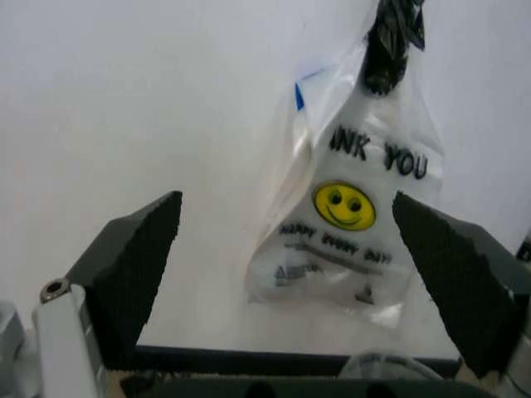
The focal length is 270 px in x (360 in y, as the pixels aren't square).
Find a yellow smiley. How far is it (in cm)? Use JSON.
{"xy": [340, 202], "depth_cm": 48.6}
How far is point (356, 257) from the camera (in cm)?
50.7
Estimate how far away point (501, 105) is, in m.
0.497
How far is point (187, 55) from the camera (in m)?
0.386
